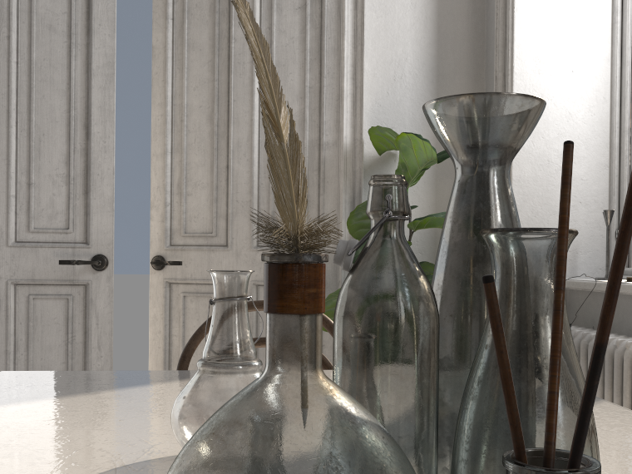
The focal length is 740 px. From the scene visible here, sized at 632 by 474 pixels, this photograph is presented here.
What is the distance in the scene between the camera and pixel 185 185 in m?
3.86

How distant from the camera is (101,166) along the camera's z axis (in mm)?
3493

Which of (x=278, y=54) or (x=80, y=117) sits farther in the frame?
(x=278, y=54)

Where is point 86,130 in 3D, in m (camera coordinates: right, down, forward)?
(-1.08, -0.50, 3.51)

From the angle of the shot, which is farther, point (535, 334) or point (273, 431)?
point (535, 334)

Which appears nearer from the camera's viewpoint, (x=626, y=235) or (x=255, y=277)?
(x=626, y=235)

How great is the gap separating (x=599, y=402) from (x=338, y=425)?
98 centimetres

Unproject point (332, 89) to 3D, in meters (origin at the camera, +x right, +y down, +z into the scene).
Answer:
(0.08, -0.72, 3.63)

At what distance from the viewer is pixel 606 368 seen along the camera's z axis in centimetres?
258

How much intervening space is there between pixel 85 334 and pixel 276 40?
1724 mm

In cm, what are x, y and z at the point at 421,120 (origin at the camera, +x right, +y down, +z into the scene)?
(52, -57, 364)

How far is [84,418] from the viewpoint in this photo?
3.45 ft

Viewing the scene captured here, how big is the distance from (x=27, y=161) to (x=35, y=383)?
2.38 meters

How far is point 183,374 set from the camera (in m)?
1.46

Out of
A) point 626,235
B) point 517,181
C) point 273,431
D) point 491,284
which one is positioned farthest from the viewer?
point 517,181

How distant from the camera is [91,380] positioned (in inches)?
54.4

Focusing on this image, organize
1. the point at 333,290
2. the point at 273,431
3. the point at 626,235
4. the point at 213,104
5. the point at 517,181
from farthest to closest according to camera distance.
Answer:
the point at 213,104, the point at 333,290, the point at 517,181, the point at 273,431, the point at 626,235

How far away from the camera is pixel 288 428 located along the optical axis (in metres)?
0.37

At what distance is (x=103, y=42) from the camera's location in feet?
11.5

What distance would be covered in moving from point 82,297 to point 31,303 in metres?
0.24

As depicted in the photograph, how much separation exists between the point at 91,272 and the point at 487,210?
3.06m

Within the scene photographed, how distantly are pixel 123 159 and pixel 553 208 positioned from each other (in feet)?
139

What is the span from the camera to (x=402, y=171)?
324 cm
